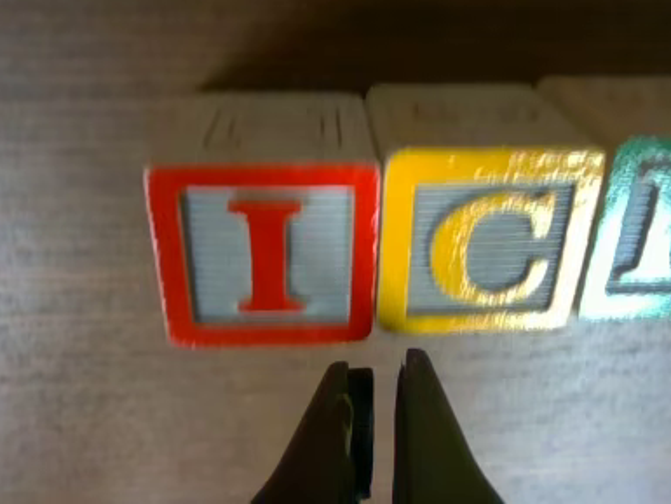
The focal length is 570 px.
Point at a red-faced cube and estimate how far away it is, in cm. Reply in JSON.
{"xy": [264, 192], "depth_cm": 7.3}
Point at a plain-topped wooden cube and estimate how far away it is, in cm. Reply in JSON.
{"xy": [492, 163], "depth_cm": 7.4}
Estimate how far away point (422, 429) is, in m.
0.071
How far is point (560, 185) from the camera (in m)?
0.076
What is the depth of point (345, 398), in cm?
7.9
